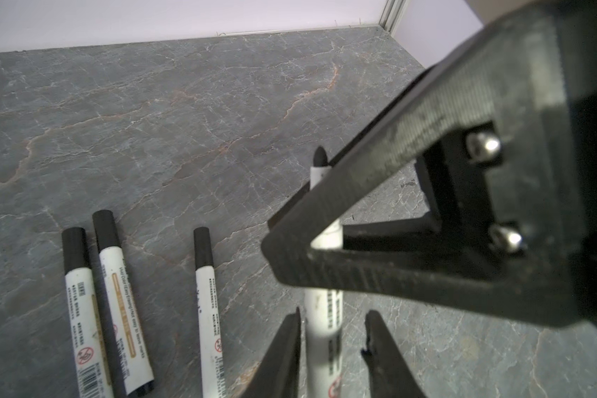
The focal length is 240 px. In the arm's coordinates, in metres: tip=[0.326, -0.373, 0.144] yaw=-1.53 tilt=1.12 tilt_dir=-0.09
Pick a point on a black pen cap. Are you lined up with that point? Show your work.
Black pen cap: at (200, 234)
Spot straight below the gripper: (326, 329)
Offset right in the image ~ -0.085 m
Offset up in the image ~ 0.083 m
Image right, in the arm's axes = (cos(yaw), sin(yaw)) = (cos(-1.53), sin(-1.53)) = (0.041, -0.999)
Image up, in the arm's axes = (-sin(yaw), cos(yaw)) = (0.999, 0.041)
Move = offset right * image right + offset up * image up = -0.085 * (0.041, -0.999) + 0.083 * (0.999, 0.041) = (0.079, 0.088) m
Target = tip + move = (0.326, -0.373) + (0.079, 0.088) = (0.405, -0.285) m
Length of the move = sqrt(0.079**2 + 0.088**2) = 0.118 m
Lined up (within 0.02 m)? 0.118 >= 0.02, so no
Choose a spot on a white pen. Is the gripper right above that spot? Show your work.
White pen: at (90, 361)
Spot straight below the gripper: (326, 329)
Offset right in the image ~ -0.126 m
Offset up in the image ~ -0.004 m
Image right, in the arm's axes = (cos(yaw), sin(yaw)) = (cos(-1.53), sin(-1.53)) = (0.041, -0.999)
Image up, in the arm's axes = (-sin(yaw), cos(yaw)) = (0.999, 0.041)
Move = offset right * image right + offset up * image up = -0.126 * (0.041, -0.999) + (-0.004) * (0.999, 0.041) = (-0.009, 0.126) m
Target = tip + move = (0.326, -0.373) + (-0.009, 0.126) = (0.317, -0.247) m
Length of the move = sqrt((-0.009)**2 + 0.126**2) = 0.126 m
Lined up (within 0.02 m)? 0.126 >= 0.02, so no
